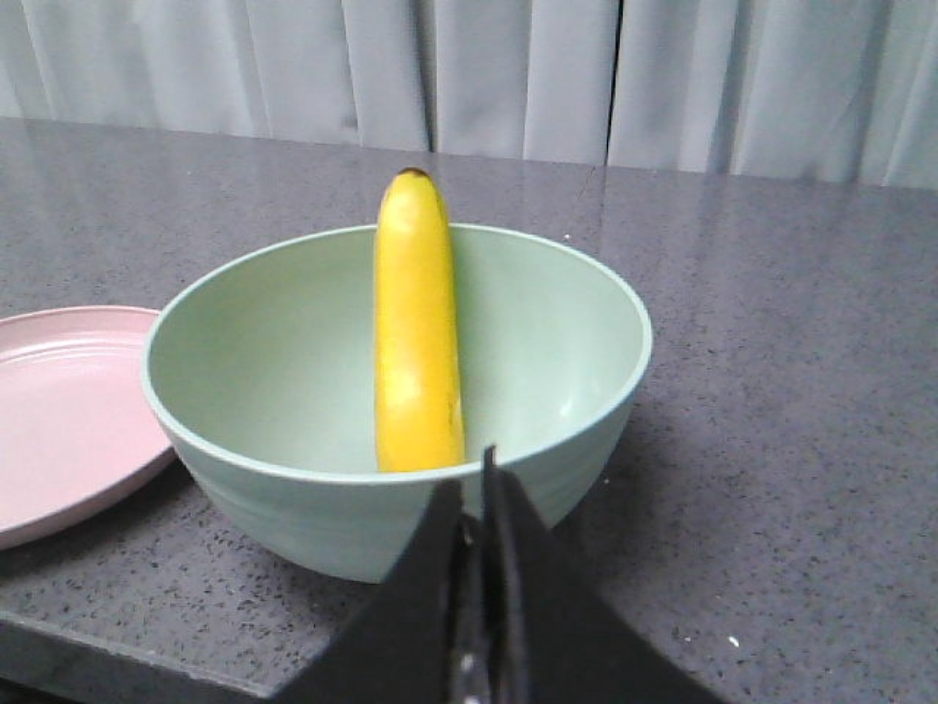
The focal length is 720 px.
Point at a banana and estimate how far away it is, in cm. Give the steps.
Location: (418, 330)
Opposite edges: (375, 320), (456, 319)
Size in the image = sqrt((456 - 375)^2 + (320 - 319)^2) = 81 px
Actual size: about 3.8 cm
Depth = focal length * actual size / size in the image = 720 * 3.8 / 81 = 33.8 cm
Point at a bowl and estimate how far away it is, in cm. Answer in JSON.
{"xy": [266, 345], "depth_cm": 35.2}
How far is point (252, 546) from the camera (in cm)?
31.7
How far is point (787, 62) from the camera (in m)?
0.68
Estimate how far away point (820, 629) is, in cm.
27.7
